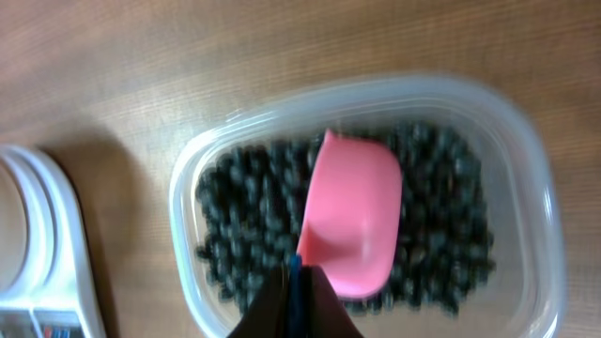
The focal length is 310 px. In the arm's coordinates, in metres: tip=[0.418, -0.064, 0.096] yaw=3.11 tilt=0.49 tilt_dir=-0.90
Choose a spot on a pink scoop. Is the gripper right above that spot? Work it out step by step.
Pink scoop: pixel (347, 240)
Spot straight below the gripper: (296, 280)
Gap right in the image ≈ 0.010 m
Gap up in the image ≈ 0.005 m
Image right, in the arm's axes = (cos(yaw), sin(yaw)) = (cos(3.11), sin(3.11)) = (-1.000, 0.032)
Image up, in the arm's axes = (-sin(yaw), cos(yaw)) = (-0.032, -1.000)
Move = gap right × image right + gap up × image up = 0.010 × (-1.000, 0.032) + 0.005 × (-0.032, -1.000) = (-0.010, -0.005) m
Goal = tip + move = (0.418, -0.064) + (-0.010, -0.005) = (0.408, -0.069) m
Distance to move = √((-0.010)² + (-0.005)²) = 0.011 m
Lined up (within 0.02 m)? 0.011 < 0.02, so yes
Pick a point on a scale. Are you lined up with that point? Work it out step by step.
Scale: pixel (49, 305)
Spot straight below the gripper: (296, 280)
Gap right in the image ≈ -0.279 m
Gap up in the image ≈ -0.108 m
Image right, in the arm's axes = (cos(yaw), sin(yaw)) = (cos(3.11), sin(3.11)) = (-1.000, 0.032)
Image up, in the arm's axes = (-sin(yaw), cos(yaw)) = (-0.032, -1.000)
Move = gap right × image right + gap up × image up = -0.279 × (-1.000, 0.032) + (-0.108) × (-0.032, -1.000) = (0.282, 0.099) m
Goal = tip + move = (0.418, -0.064) + (0.282, 0.099) = (0.700, 0.035) m
Distance to move = √(0.282² + 0.099²) = 0.299 m
Lined up (within 0.02 m)? 0.299 ≥ 0.02, so no
